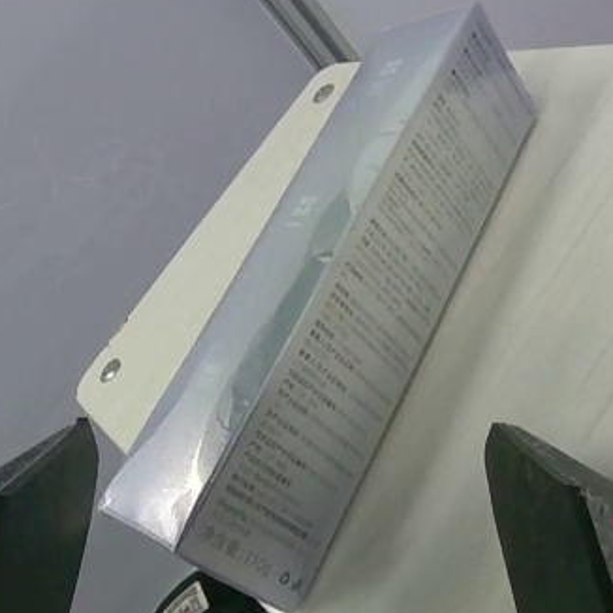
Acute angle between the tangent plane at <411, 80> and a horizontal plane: 3 deg
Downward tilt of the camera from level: 35 deg
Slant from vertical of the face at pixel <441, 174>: 1 deg
